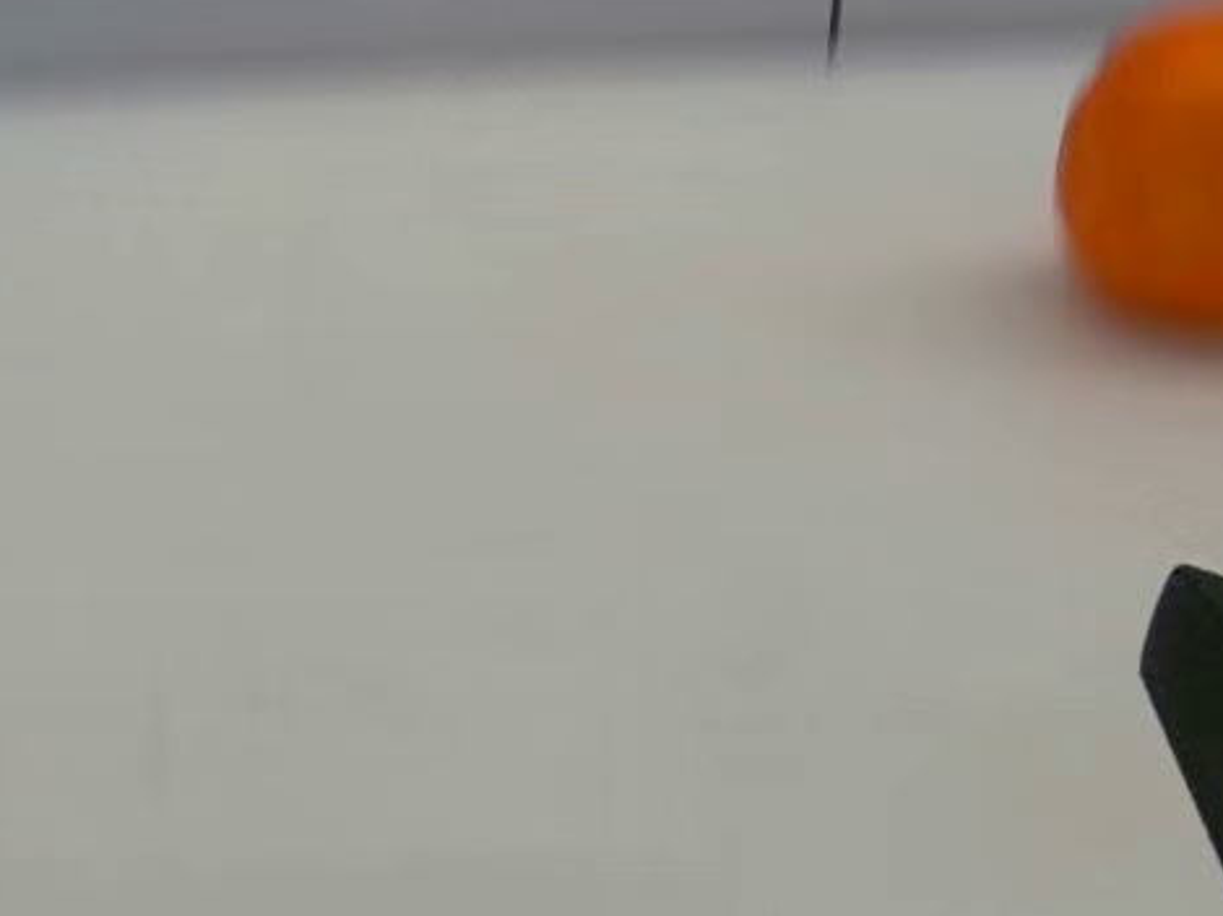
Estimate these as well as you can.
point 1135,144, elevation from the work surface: 44 millimetres.
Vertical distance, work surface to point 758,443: 0 millimetres.
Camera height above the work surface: 203 millimetres.
